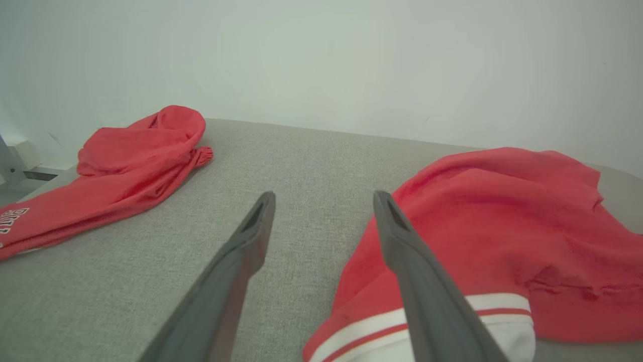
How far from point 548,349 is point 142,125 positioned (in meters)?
0.50

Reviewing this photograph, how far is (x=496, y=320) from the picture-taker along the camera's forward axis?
0.14m

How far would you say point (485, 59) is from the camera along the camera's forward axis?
1.797 feet

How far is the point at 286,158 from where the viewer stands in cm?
34.5

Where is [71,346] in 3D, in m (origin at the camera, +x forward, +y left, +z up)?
(0.147, 0.165, -0.101)

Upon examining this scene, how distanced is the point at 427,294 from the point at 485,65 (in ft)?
2.25

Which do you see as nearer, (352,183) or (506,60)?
(352,183)

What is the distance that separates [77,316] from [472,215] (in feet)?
1.03

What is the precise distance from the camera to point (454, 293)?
6.3 cm

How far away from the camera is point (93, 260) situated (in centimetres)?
19.2

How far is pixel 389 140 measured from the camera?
454 mm

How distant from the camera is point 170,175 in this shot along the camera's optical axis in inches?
10.12

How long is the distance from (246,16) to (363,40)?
26.5 centimetres

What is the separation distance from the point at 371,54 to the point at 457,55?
7.73 inches

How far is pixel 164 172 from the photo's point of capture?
25.3 centimetres

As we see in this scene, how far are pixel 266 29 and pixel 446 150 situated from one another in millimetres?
465

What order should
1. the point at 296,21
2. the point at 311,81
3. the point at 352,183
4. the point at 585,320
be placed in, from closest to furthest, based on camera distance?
the point at 585,320 → the point at 352,183 → the point at 296,21 → the point at 311,81

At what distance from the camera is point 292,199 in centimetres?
27.1

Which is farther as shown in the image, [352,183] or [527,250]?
[352,183]

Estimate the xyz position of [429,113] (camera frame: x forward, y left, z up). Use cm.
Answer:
(62.1, -27.5, 20.2)

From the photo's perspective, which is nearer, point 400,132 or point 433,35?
point 433,35

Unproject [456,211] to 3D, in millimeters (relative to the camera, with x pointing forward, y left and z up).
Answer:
(211, -118, -18)

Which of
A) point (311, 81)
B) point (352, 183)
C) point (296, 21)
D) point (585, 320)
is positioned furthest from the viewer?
point (311, 81)
